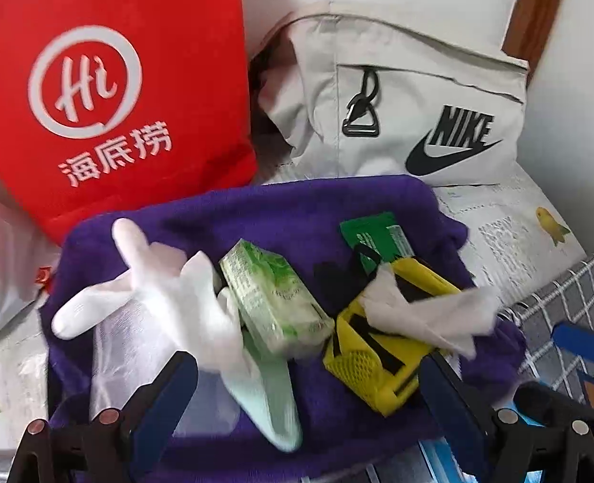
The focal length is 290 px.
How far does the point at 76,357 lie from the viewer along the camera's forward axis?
0.164m

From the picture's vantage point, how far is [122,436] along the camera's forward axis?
0.057 m

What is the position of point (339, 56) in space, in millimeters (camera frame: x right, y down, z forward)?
(34, -158, 212)

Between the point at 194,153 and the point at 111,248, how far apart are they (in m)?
0.113

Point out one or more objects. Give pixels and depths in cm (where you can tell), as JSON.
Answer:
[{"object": "red paper bag", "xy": [99, 86], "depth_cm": 14.3}, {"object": "yellow mesh pouch", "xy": [375, 363]}, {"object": "green tissue pack", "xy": [275, 296], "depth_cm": 17.4}, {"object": "mint sock", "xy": [273, 401], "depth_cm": 14.5}, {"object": "crumpled white tissue", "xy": [428, 310], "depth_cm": 16.6}, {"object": "purple towel", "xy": [275, 210], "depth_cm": 25.2}]

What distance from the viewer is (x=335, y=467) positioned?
123mm

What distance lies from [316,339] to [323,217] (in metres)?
0.121

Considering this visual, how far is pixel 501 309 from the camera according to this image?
0.710 ft

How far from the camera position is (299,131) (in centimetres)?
26.7

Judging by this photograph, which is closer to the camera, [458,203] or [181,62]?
[181,62]

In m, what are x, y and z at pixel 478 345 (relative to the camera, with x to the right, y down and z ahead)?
(0.136, 0.075, 0.178)

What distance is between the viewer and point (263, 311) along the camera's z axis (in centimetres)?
16.4

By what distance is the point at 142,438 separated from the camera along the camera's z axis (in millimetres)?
61

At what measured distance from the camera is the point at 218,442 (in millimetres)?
152

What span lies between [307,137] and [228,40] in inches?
4.91

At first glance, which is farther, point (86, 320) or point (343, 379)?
point (343, 379)

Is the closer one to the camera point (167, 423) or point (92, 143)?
point (167, 423)

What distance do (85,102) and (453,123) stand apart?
308mm
